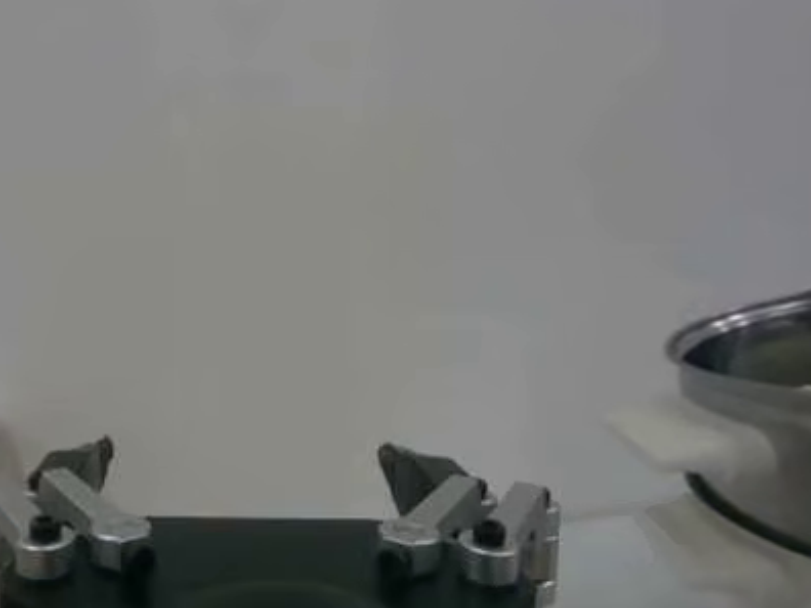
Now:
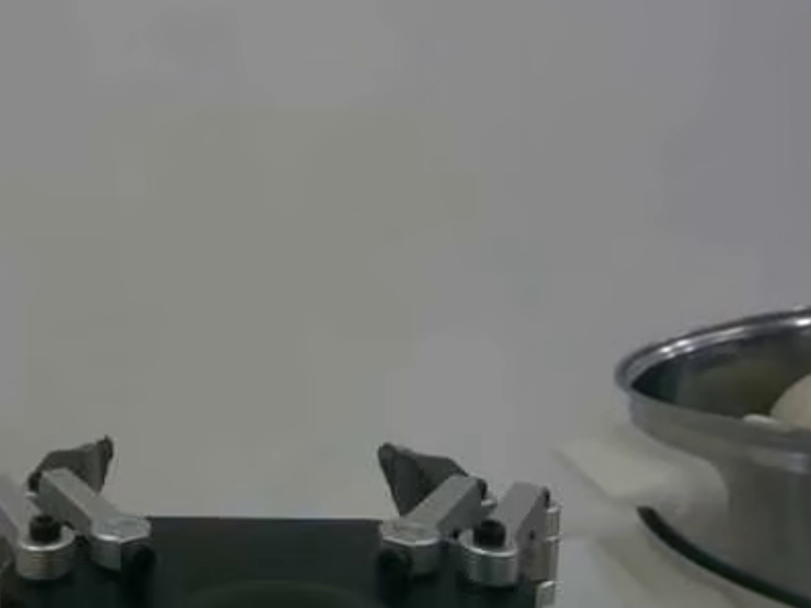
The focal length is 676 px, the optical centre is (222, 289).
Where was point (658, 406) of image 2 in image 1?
[709, 377]
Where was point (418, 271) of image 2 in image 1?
[467, 248]
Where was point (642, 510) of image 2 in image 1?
[689, 476]
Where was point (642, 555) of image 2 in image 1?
[690, 522]
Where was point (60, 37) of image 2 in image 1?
[113, 25]
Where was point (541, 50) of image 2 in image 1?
[594, 24]
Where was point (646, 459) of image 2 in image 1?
[694, 427]
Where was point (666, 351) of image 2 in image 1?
[719, 325]
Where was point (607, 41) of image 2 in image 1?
[663, 14]
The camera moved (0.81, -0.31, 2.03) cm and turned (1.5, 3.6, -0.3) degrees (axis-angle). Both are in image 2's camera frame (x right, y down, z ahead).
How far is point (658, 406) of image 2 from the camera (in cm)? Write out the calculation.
Match in image 1: (709, 377)
Lens distortion: small
With the camera's turn undone = (709, 377) rotated by (-1.5, -3.6, 0.3) degrees = (648, 393)
Parallax in y = 393 − 406 = -13 px
Pixels from centre = 393 − 289 = 104 px
Depth = (focal length × move down − pixels from centre × move ahead) ÷ parallax = (676 × (-0.31) − 104 × 2.03) ÷ (-13) = (-209.56 − 211.12) ÷ (-13) = -420.68 ÷ (-13) = 32.4 cm
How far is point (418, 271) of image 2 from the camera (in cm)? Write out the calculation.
Match in image 1: (467, 248)
Lens distortion: small
With the camera's turn undone = (467, 248) rotated by (-1.5, -3.6, 0.3) degrees = (420, 268)
Parallax in y = 268 − 271 = -3 px, too small to triangulate
Depth ≈ 66.1 cm
